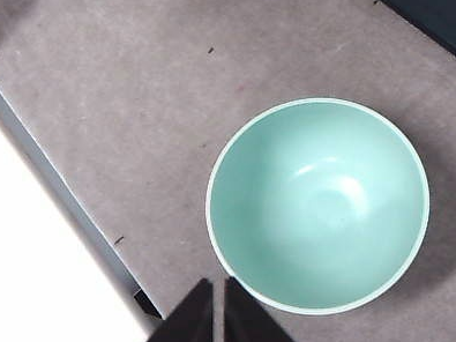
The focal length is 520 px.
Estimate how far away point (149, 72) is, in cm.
40.5
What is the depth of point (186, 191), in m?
0.366
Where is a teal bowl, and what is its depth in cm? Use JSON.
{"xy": [319, 203], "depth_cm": 32.8}
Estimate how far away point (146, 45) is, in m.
0.413
